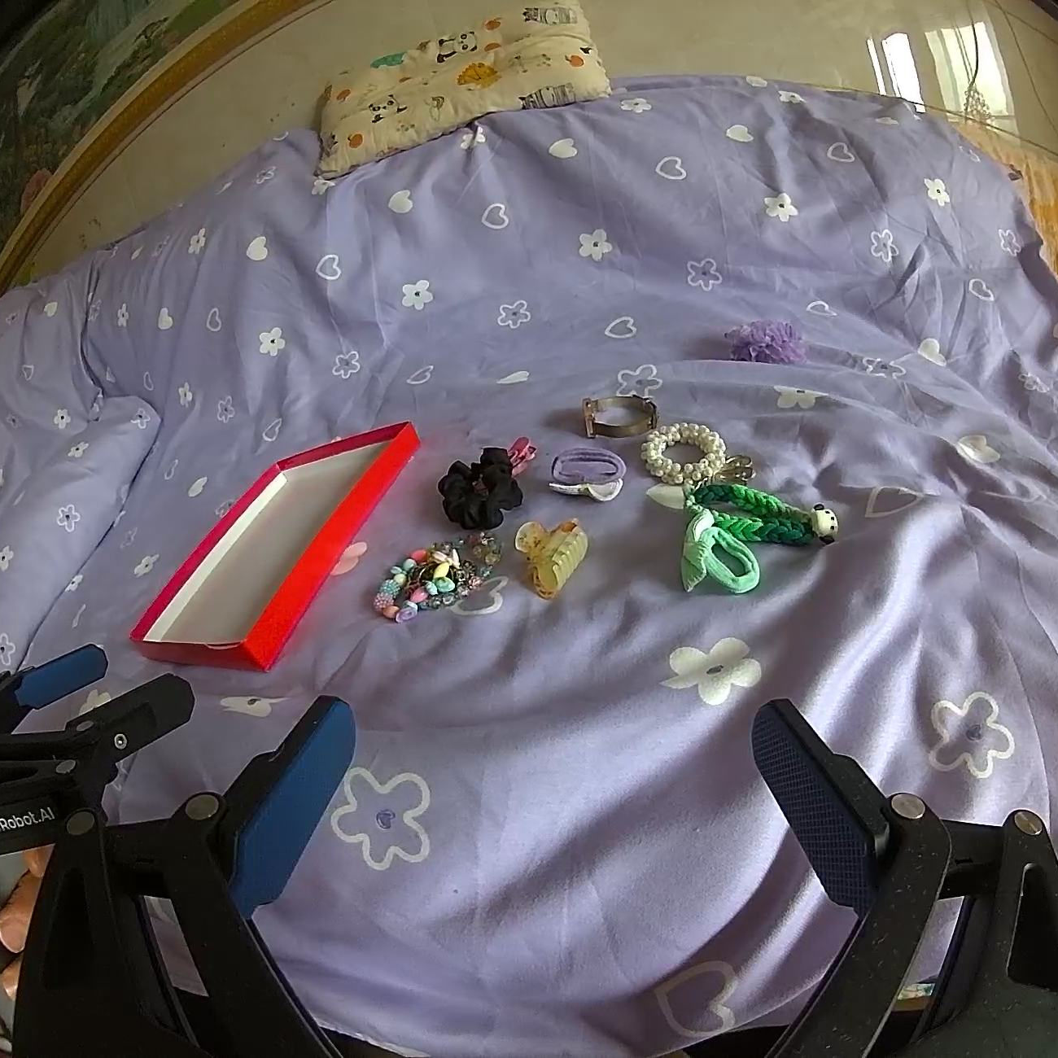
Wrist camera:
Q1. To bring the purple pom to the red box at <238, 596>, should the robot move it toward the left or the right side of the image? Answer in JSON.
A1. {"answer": "left"}

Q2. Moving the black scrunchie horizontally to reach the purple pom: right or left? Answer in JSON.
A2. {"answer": "right"}

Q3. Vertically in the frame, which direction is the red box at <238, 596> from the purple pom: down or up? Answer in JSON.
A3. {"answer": "down"}

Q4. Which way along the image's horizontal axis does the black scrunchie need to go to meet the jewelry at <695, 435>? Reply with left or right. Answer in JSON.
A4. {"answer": "right"}

